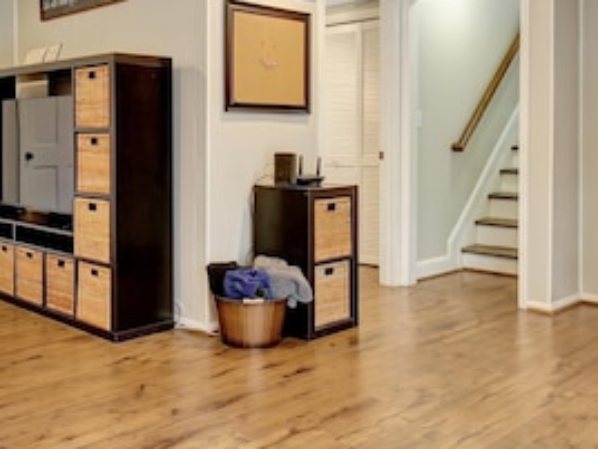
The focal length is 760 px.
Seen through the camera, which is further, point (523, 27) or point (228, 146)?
point (523, 27)

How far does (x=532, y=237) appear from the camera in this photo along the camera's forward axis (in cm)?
527

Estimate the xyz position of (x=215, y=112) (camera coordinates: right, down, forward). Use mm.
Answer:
(-475, -624, 4221)

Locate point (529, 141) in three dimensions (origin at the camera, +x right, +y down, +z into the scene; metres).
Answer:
(1.46, -0.54, 5.25)

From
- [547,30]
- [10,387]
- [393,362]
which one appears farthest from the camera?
[547,30]

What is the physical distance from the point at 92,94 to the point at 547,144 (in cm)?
291

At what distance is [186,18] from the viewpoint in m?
4.23

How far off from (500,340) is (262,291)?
1.35 meters

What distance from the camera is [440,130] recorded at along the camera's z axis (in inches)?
252

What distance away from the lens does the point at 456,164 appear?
260 inches

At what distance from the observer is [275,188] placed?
4366mm

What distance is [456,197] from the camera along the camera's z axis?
6.63 meters

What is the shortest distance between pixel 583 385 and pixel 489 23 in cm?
408

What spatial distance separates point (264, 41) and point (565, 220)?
2357mm

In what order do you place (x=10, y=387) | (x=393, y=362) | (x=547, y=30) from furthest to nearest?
(x=547, y=30)
(x=393, y=362)
(x=10, y=387)

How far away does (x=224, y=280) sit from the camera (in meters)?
4.08

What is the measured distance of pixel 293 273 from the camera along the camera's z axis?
4141 mm

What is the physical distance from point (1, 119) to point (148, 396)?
3.10 meters

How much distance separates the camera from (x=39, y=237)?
468cm

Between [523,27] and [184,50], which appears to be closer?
[184,50]

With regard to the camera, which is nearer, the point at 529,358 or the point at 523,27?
the point at 529,358

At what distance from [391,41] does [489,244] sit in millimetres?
2063

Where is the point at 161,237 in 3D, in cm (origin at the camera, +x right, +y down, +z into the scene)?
(-79, 8, 431)
